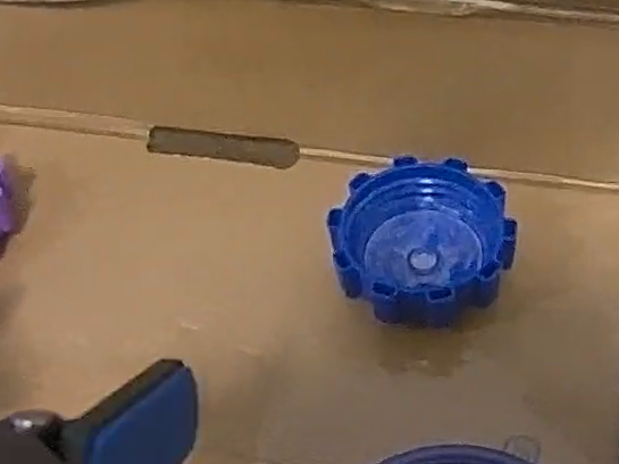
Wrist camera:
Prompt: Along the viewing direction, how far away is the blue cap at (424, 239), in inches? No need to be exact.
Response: 10

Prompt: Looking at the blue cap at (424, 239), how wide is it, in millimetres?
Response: 53

